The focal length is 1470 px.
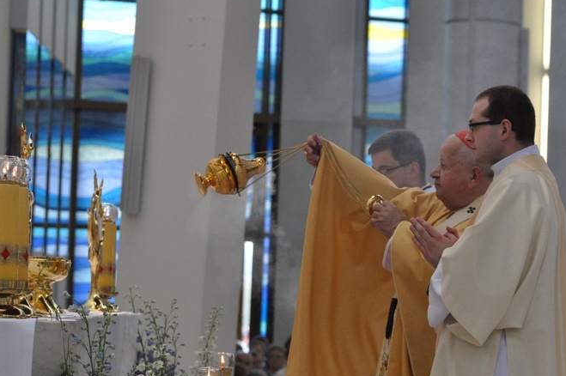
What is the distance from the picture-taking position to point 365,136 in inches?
486

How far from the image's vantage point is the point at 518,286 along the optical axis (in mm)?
4326

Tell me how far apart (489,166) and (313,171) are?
727cm

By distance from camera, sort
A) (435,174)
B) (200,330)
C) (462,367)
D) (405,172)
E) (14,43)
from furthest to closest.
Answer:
(14,43) → (200,330) → (405,172) → (435,174) → (462,367)

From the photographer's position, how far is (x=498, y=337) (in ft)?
14.3

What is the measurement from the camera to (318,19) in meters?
13.4

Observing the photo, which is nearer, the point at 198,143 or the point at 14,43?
the point at 198,143

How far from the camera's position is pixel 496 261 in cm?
434

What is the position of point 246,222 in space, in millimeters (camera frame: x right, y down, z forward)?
(-322, 311, 13160)

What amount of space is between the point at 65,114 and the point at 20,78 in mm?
3208

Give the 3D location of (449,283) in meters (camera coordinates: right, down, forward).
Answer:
(0.49, 0.28, 4.38)

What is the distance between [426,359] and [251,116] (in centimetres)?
527

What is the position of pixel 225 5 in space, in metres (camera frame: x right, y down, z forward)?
(-0.39, -1.23, 9.93)

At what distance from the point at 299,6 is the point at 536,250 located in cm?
968

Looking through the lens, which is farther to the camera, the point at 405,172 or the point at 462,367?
the point at 405,172

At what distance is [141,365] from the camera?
4223 millimetres

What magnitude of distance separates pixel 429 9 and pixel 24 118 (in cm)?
478

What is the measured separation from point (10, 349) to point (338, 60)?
382 inches

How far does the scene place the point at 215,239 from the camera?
10.1 m

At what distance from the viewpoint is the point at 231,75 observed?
33.0 ft

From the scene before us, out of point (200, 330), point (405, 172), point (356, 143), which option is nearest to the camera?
point (405, 172)

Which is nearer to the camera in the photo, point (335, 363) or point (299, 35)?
point (335, 363)

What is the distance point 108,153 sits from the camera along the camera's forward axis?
18525 millimetres
